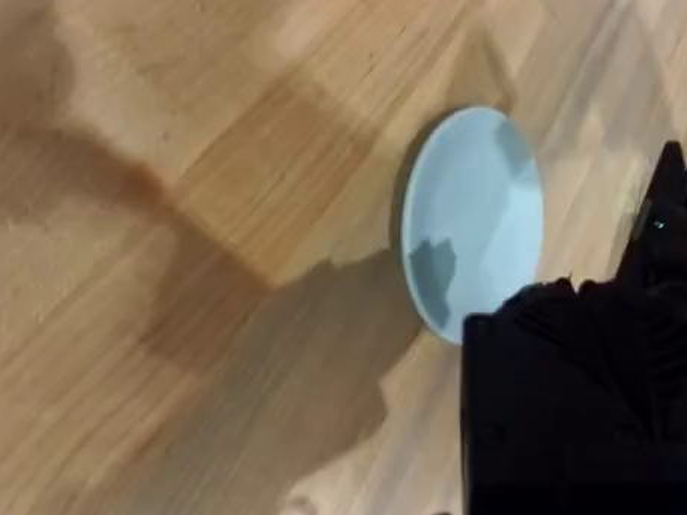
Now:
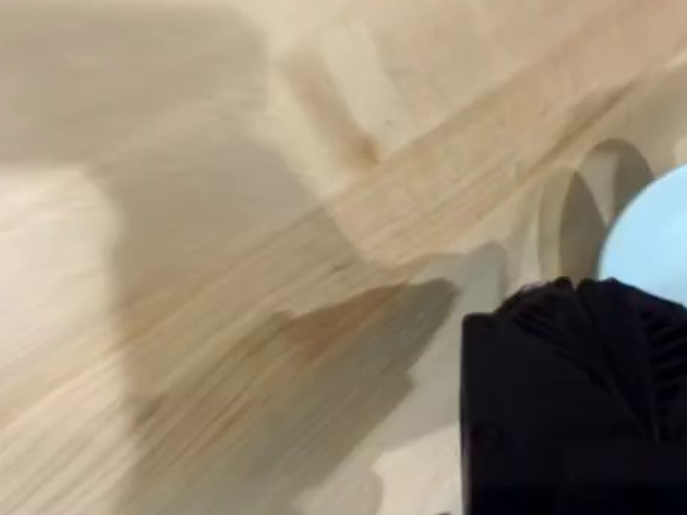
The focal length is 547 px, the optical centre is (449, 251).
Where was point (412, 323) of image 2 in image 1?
[268, 360]
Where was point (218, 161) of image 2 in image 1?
out of view
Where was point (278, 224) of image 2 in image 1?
[33, 317]
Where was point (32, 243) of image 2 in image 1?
out of view
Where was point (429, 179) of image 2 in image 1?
[241, 189]
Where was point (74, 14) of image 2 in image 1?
out of view
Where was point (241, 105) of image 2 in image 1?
out of view
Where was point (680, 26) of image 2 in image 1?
out of view
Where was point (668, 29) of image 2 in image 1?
out of view
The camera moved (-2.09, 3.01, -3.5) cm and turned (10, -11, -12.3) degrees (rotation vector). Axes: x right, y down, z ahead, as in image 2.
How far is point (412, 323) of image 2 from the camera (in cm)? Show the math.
In image 1: (268, 360)
Lens distortion: small
Corrected for the turn = (268, 360) rotated by (-10, 11, 12.3) degrees = (344, 425)
Parallax in y = 425 - 323 = 102 px
Pixels from centre = 425 - 251 = 174 px
Depth = (focal length · move down - pixels from centre · move ahead) / parallax = (547 · 3.01 - 174 · (-3.5)) / 102 = (1646.47 - (-609)) / 102 = 2255.47 / 102 = 22.1 cm
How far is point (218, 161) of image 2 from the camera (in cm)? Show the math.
In image 1: out of view, so can't triangulate
Depth ≈ 16.5 cm
